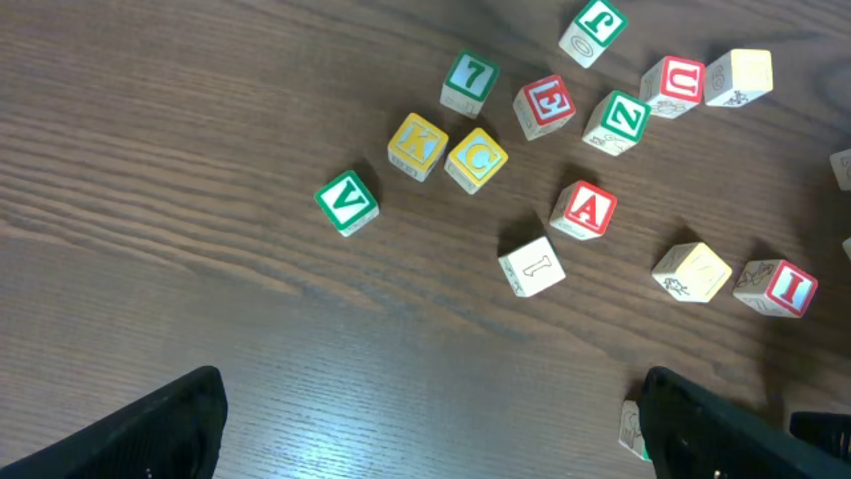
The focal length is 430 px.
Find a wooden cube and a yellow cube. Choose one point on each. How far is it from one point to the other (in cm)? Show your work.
Wooden cube: pixel (693, 273), depth ≈ 28.5 cm
Yellow cube: pixel (476, 159), depth ≈ 28.3 cm
Gap in the image plane ≈ 16.3 cm
Depth gap = 28.5 - 28.3 = 0.2 cm
Distance = sqrt(gap in the image plane^2 + depth gap^2) = sqrt(16.3^2 + 0.2^2) = 16.3 cm
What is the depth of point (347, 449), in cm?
28.7
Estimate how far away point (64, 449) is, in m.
0.061
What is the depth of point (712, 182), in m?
0.325
